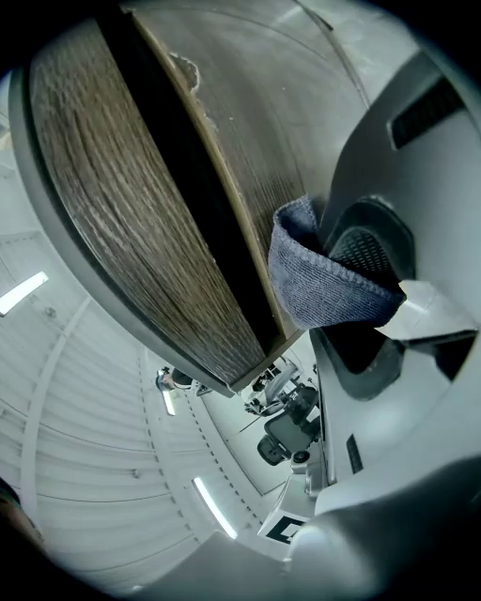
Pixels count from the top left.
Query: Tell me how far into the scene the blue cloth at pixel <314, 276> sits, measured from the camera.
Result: Somewhere near 6.7 cm.
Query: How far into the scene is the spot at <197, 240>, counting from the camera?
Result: 7.0 cm or so.
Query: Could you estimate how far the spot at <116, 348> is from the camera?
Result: Estimated at 245.5 cm.
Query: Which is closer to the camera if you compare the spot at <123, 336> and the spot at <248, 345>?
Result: It's the spot at <248, 345>.
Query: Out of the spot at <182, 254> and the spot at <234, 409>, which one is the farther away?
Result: The spot at <234, 409>, I'd say.
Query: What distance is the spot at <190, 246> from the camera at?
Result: The spot at <190, 246> sits about 6.9 cm away.
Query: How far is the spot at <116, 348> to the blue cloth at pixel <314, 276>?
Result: Approximately 381.3 cm.
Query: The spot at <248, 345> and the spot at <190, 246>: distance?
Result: Roughly 9.3 cm.
